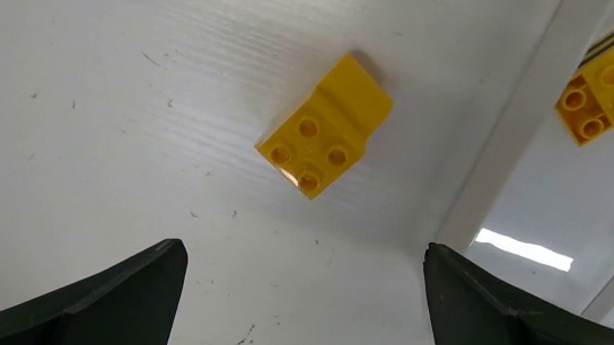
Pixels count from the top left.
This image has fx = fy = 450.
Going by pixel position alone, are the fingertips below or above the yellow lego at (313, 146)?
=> Below
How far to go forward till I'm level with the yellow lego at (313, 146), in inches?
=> Roughly 1.9 in
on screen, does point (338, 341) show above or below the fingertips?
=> Below
